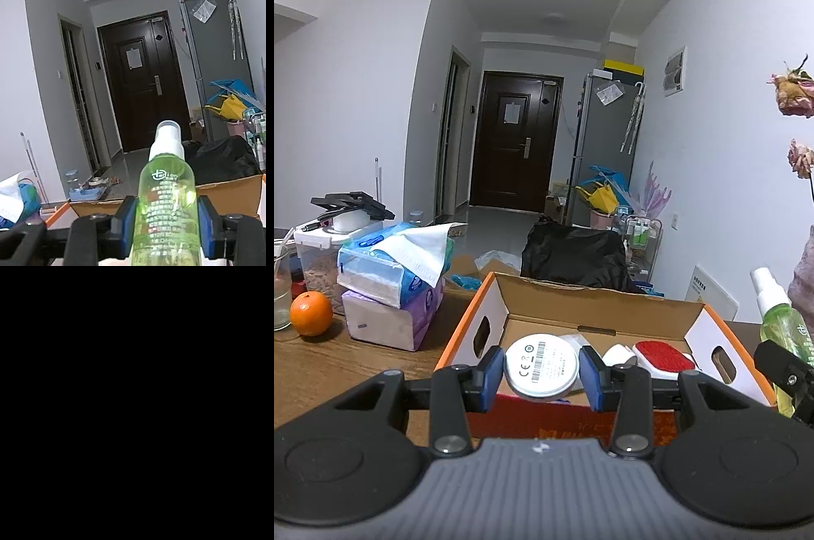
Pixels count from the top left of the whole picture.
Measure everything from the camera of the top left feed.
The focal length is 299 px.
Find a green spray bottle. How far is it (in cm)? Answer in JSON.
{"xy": [166, 220], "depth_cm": 11.5}
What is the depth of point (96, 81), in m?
4.182
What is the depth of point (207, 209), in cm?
11.6
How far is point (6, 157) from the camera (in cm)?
260.5
